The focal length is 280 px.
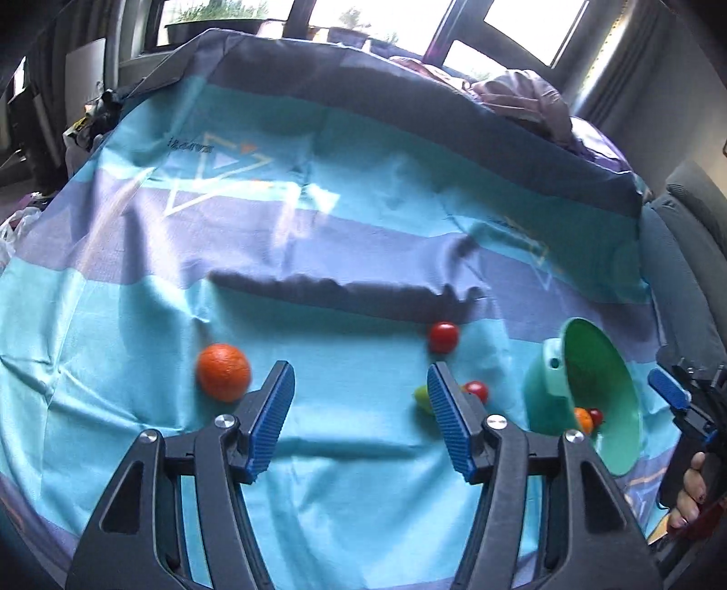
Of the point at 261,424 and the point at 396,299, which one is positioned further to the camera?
the point at 396,299

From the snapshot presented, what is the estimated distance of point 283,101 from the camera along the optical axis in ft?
1.247

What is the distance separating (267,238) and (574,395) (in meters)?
0.436

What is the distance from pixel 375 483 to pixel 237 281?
7.66 inches

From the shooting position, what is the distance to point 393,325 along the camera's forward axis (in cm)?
26.8

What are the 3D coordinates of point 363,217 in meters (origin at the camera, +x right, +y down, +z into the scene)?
(-0.001, -0.105, 0.360)

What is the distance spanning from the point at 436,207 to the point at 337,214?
18.2cm

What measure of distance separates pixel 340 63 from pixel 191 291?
470mm

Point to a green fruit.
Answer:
(421, 398)

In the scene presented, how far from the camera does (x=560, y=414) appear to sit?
0.602 feet

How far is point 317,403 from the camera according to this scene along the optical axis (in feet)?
0.669

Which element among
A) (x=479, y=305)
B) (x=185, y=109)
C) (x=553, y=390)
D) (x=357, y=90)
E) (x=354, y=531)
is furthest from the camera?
(x=357, y=90)

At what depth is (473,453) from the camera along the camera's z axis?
6.7 cm

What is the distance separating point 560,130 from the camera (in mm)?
424

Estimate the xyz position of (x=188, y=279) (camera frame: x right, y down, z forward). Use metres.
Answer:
(-0.154, -0.015, 0.210)

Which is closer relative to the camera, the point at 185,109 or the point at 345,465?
the point at 345,465

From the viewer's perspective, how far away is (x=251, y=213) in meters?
0.301

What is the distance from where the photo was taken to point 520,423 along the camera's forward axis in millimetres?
204
